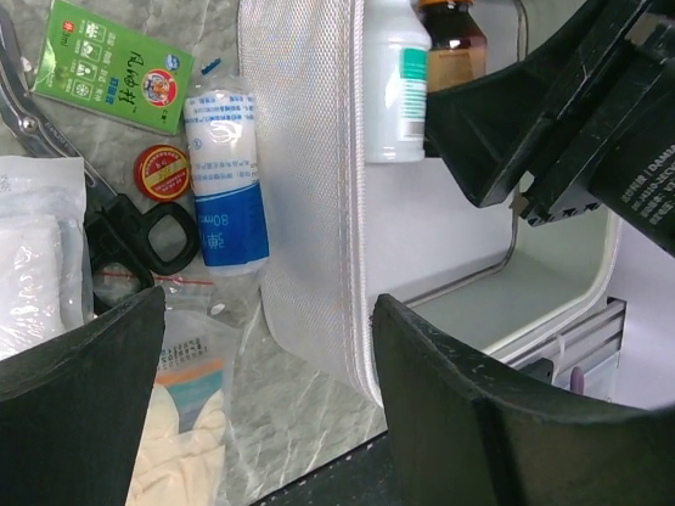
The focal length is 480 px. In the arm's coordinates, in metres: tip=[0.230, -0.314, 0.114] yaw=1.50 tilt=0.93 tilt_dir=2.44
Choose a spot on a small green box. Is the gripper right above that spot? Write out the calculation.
Small green box: at (100, 66)
Where the gripper would land: (152, 254)
Error right in the picture ≈ -0.024 m
Error up in the picture ≈ 0.080 m
Picture right, in the arm's axes = (cos(yaw), sin(yaw)) = (cos(1.50), sin(1.50)) = (0.071, 0.997)
Picture up, in the arm's axes = (-sin(yaw), cos(yaw)) = (-0.997, 0.071)
Move = error right × picture right + error up × picture up = -0.024 × (0.071, 0.997) + 0.080 × (-0.997, 0.071) = (-0.081, -0.018) m
Goal = tip + move = (0.230, -0.314) + (-0.081, -0.018) = (0.149, -0.332) m
Length of the move = √((-0.081)² + (-0.018)²) = 0.083 m
Lined up (within 0.02 m)? 0.083 ≥ 0.02, so no
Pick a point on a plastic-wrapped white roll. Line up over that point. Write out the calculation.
Plastic-wrapped white roll: at (219, 113)
Where the gripper would land: (152, 254)
Error right in the picture ≈ 0.025 m
Error up in the picture ≈ 0.064 m
Picture right, in the arm's axes = (cos(yaw), sin(yaw)) = (cos(1.50), sin(1.50)) = (0.071, 0.997)
Picture up, in the arm's axes = (-sin(yaw), cos(yaw)) = (-0.997, 0.071)
Move = error right × picture right + error up × picture up = 0.025 × (0.071, 0.997) + 0.064 × (-0.997, 0.071) = (-0.062, 0.029) m
Goal = tip + move = (0.230, -0.314) + (-0.062, 0.029) = (0.168, -0.285) m
Length of the move = √((-0.062)² + 0.029²) = 0.068 m
Already lined up (within 0.02 m)? 0.068 ≥ 0.02, so no
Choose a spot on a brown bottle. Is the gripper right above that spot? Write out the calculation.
Brown bottle: at (456, 56)
Where the gripper would land: (152, 254)
Error right in the picture ≈ 0.154 m
Error up in the picture ≈ 0.100 m
Picture right, in the arm's axes = (cos(yaw), sin(yaw)) = (cos(1.50), sin(1.50)) = (0.071, 0.997)
Picture up, in the arm's axes = (-sin(yaw), cos(yaw)) = (-0.997, 0.071)
Move = error right × picture right + error up × picture up = 0.154 × (0.071, 0.997) + 0.100 × (-0.997, 0.071) = (-0.089, 0.161) m
Goal = tip + move = (0.230, -0.314) + (-0.089, 0.161) = (0.141, -0.153) m
Length of the move = √((-0.089)² + 0.161²) = 0.184 m
Lined up (within 0.02 m)? 0.184 ≥ 0.02, so no
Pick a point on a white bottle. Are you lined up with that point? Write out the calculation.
White bottle: at (398, 44)
Where the gripper would land: (152, 254)
Error right in the picture ≈ 0.110 m
Error up in the picture ≈ 0.101 m
Picture right, in the arm's axes = (cos(yaw), sin(yaw)) = (cos(1.50), sin(1.50)) = (0.071, 0.997)
Picture up, in the arm's axes = (-sin(yaw), cos(yaw)) = (-0.997, 0.071)
Move = error right × picture right + error up × picture up = 0.110 × (0.071, 0.997) + 0.101 × (-0.997, 0.071) = (-0.093, 0.117) m
Goal = tip + move = (0.230, -0.314) + (-0.093, 0.117) = (0.137, -0.197) m
Length of the move = √((-0.093)² + 0.117²) = 0.149 m
Lined up (within 0.02 m)? 0.149 ≥ 0.02, so no
